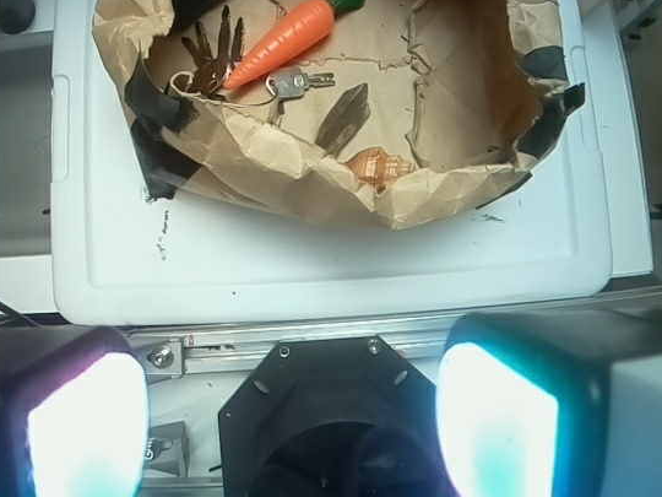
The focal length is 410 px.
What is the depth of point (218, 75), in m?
0.303
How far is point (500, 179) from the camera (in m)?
0.184
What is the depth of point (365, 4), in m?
0.313
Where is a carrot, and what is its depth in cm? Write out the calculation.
Position in the image: (308, 23)
Endpoints: (282, 19), (304, 49)
Size in pixels = sqrt((304 - 282)**2 + (49 - 19)**2) = 37 px
Real size ~ 2.6 cm
Depth = focal length * real size / size in pixels = 410 * 2.6 / 37 = 28.8 cm
